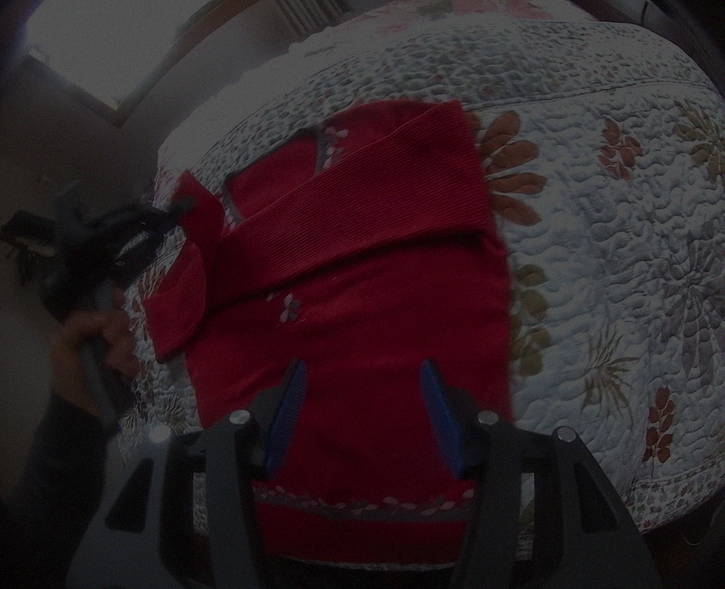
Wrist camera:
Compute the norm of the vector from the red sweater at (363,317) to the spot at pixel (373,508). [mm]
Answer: 189
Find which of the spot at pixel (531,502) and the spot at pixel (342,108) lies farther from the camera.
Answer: spot at pixel (342,108)
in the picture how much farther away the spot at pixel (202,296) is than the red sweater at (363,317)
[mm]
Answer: 100
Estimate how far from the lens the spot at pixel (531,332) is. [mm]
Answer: 195
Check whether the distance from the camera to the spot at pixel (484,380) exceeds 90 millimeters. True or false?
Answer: True.
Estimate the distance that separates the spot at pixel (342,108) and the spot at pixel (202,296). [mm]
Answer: 309
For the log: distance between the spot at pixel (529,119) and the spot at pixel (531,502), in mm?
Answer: 371
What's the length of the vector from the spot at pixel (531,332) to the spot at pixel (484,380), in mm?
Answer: 54
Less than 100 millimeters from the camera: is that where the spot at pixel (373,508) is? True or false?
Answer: False.
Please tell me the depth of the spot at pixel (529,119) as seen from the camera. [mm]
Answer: 215
